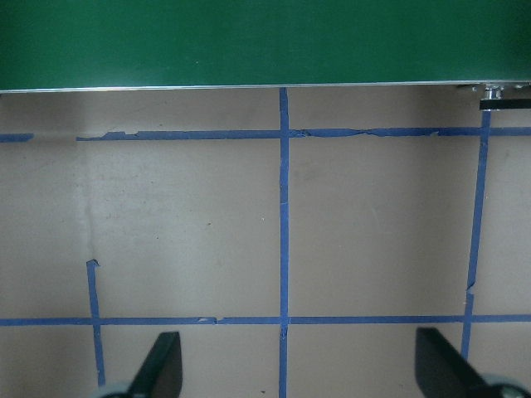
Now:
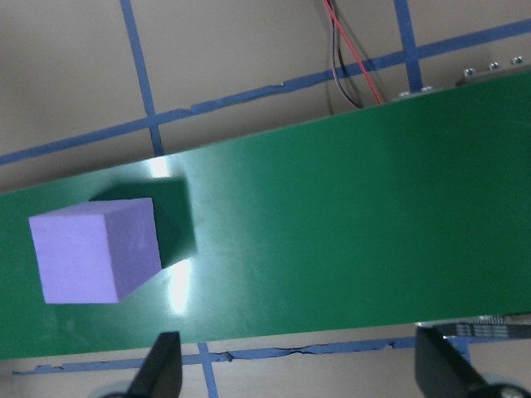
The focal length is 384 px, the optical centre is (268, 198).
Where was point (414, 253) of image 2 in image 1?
[496, 34]
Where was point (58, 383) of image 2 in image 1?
[126, 154]
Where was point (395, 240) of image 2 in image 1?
[486, 23]
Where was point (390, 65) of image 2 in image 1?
out of view
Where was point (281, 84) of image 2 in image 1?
out of view
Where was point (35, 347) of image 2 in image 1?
[160, 78]
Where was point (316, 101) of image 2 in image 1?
out of view
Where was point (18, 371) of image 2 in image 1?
[81, 140]
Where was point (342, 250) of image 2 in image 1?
[448, 25]
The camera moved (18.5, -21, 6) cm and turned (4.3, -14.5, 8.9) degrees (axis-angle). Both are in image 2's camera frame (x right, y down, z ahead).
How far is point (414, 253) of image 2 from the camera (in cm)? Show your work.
Match in image 1: (496, 34)
Lens distortion: small
With the camera's turn undone = (496, 34) rotated by (-4.3, 14.5, -8.9) degrees = (608, -8)
Disparity in y = -8 − 253 = -261 px
Pixels from centre = -8 − 198 = -206 px
Depth = (focal length × move down − pixels from centre × move ahead) / disparity = (384 × (-21) − (-206) × 6) / (-261) = (-8064 − (-1236)) / (-261) = -6828 / (-261) = 26.2 cm
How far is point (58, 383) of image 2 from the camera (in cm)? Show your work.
Match in image 1: (126, 154)
Lens distortion: small
With the camera's turn undone = (126, 154) rotated by (-4.3, 14.5, -8.9) degrees = (227, 199)
Disparity in y = 199 − 383 = -184 px
Pixels from centre = 199 − 198 = 1 px
Depth = (focal length × move down − pixels from centre × move ahead) / disparity = (384 × (-21) − 1 × 6) / (-184) = (-8064 − 6) / (-184) = -8070 / (-184) = 43.9 cm
